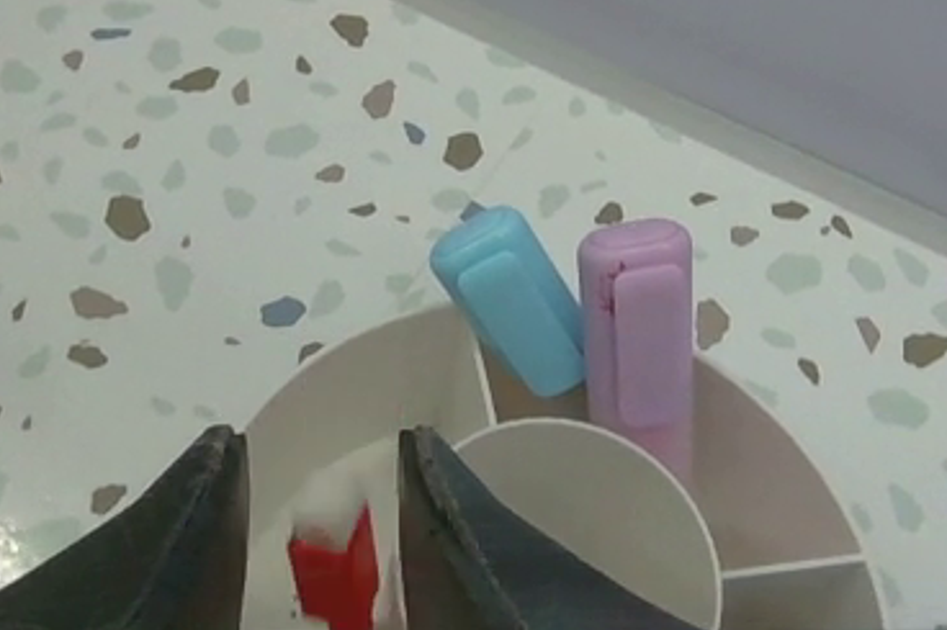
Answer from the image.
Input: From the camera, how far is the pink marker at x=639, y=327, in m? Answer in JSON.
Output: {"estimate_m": 0.214}
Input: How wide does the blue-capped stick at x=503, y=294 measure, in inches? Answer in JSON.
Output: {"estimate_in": 0.8}
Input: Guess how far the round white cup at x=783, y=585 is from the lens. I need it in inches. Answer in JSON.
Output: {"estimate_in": 8.8}
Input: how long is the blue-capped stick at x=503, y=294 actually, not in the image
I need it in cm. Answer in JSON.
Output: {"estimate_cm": 4.7}
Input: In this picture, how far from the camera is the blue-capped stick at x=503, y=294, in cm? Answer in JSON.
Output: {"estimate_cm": 22.3}
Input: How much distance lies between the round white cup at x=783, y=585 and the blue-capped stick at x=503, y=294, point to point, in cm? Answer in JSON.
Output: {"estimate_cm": 9.0}
